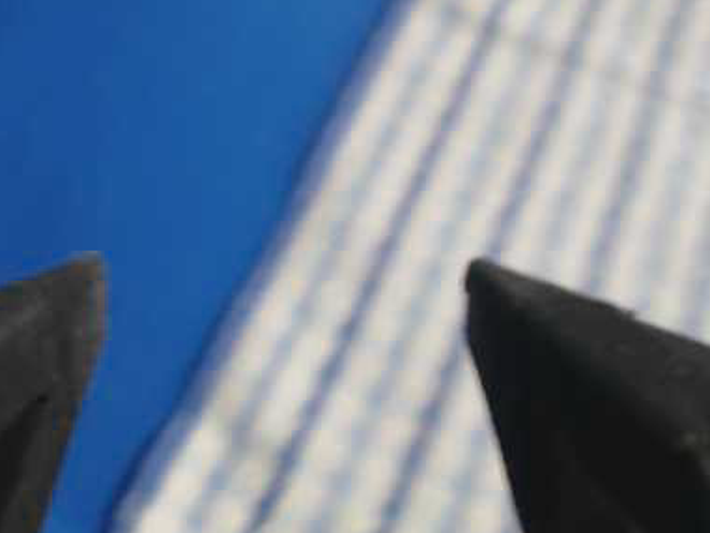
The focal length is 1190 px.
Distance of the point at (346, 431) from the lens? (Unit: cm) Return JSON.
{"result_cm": 29.5}
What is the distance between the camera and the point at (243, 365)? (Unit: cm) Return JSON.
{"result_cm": 30.2}
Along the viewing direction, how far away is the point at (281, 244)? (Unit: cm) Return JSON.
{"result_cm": 32.2}
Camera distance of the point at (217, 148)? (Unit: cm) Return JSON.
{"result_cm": 33.7}
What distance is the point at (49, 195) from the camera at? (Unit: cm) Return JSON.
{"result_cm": 32.3}
